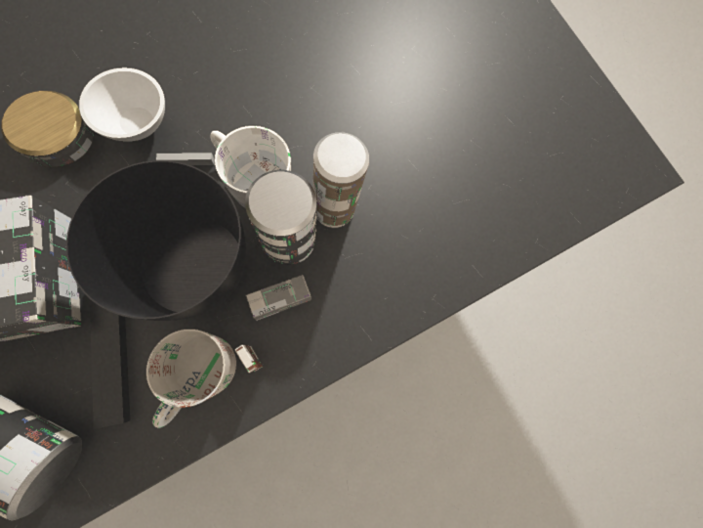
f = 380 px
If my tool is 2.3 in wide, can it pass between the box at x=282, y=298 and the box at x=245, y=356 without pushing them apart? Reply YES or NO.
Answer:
NO
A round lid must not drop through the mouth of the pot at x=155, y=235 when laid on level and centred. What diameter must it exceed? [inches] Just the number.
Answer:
5.7
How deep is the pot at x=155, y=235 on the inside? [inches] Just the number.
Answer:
4.3
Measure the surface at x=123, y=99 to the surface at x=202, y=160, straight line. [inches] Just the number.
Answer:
5.0
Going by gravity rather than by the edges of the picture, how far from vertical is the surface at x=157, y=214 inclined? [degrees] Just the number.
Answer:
13
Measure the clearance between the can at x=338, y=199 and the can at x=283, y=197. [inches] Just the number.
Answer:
0.4
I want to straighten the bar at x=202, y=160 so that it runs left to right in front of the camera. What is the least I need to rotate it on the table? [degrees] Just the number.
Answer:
4
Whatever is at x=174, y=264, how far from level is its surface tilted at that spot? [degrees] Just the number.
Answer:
0
